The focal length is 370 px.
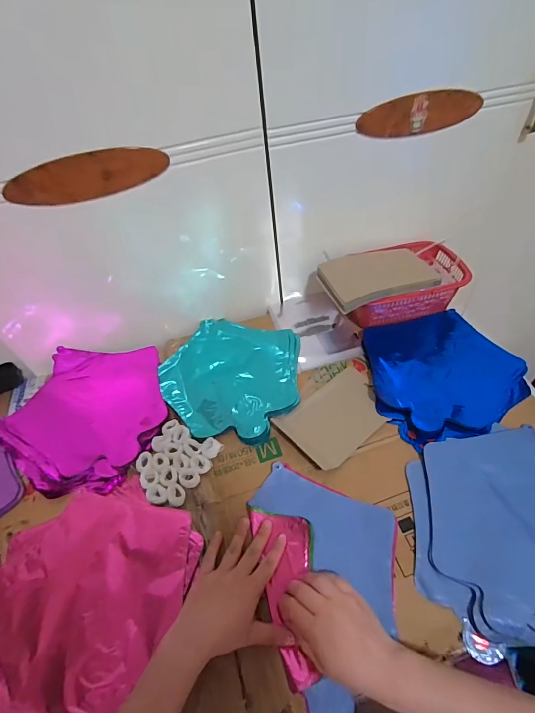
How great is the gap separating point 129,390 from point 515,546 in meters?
0.59

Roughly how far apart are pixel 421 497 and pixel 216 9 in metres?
0.78

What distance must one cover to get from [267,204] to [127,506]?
0.49 metres

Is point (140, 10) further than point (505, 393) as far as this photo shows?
Yes

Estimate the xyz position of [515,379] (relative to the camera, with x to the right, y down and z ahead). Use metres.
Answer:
(0.387, 0.037, 0.548)

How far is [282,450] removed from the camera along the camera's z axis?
20.42 inches

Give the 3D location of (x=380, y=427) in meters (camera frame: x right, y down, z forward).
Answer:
(0.167, 0.107, 0.526)

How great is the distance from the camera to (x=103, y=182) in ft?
1.73

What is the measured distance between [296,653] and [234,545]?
0.427ft

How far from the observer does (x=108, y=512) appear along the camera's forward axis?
479 millimetres

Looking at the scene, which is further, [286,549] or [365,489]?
[365,489]

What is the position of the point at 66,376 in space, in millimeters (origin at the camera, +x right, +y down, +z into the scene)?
(-344, 38, 664)

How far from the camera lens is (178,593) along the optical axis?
0.41m

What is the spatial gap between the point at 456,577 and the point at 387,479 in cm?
13.6

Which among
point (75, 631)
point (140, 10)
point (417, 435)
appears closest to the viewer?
point (75, 631)

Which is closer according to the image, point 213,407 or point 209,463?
point 209,463

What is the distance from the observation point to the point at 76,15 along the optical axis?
58.2 cm

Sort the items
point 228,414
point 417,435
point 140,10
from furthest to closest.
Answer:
point 140,10 > point 228,414 > point 417,435

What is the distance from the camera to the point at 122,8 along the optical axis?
60.7 centimetres

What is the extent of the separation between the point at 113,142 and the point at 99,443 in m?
0.47

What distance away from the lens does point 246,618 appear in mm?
364

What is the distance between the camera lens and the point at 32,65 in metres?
0.56

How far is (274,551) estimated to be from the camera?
424mm
